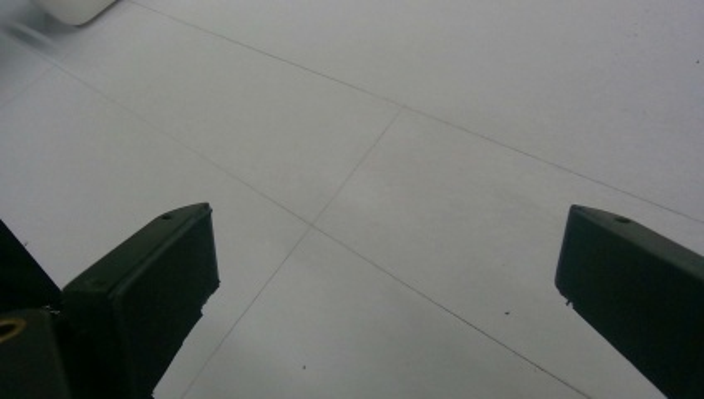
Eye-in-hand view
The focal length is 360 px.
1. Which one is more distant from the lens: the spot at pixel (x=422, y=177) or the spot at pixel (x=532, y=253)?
The spot at pixel (x=422, y=177)
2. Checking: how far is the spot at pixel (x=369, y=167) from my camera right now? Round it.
21 cm
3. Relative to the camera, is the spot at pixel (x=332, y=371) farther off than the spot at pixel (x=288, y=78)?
Nope
